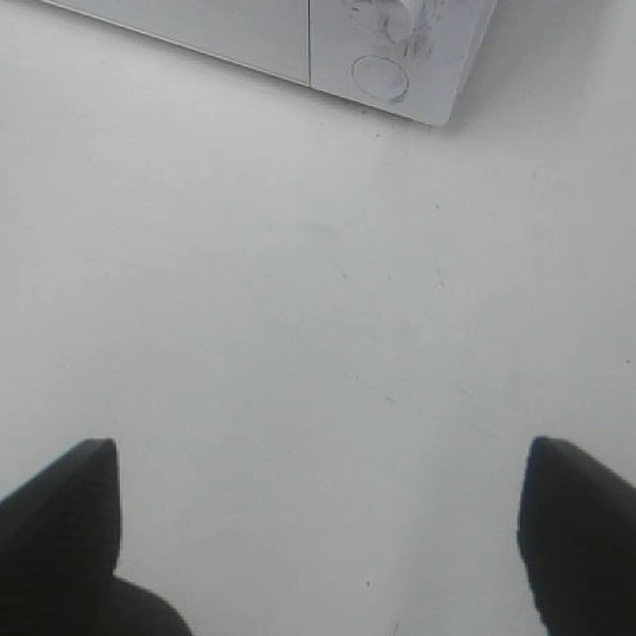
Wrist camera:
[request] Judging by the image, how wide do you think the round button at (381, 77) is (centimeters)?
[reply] Maybe 3.6cm.
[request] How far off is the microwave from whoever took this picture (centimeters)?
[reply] Estimated at 40.4cm.
